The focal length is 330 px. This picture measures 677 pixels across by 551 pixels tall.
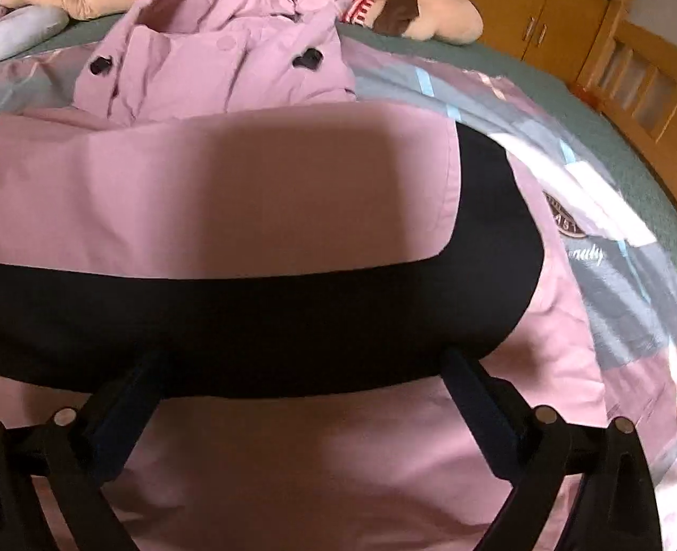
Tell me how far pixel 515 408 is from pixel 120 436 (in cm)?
10.4

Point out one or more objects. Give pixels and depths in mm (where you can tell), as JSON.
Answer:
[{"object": "large plush toy", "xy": [425, 2], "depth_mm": 513}, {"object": "black band", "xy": [218, 317]}]

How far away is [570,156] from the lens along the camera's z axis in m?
0.35

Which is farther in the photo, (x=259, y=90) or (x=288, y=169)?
(x=259, y=90)

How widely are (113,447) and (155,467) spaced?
2.7 cm

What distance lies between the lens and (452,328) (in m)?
0.11

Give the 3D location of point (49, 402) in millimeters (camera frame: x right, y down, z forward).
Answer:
(-104, 50, 78)

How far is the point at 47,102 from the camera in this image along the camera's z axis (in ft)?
0.75

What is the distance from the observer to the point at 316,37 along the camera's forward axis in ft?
0.67

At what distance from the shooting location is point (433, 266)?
0.367ft

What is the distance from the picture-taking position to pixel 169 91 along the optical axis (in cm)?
18.2

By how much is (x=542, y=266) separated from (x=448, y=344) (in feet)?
0.20

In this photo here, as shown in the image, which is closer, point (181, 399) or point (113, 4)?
point (181, 399)

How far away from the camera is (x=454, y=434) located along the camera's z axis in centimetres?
9.8

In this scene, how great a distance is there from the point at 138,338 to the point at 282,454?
2.34 inches

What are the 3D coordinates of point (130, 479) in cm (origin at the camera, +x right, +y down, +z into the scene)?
(-6.5, 6.8, 7.5)

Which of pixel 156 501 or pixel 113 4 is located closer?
pixel 156 501

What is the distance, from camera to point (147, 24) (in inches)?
8.11
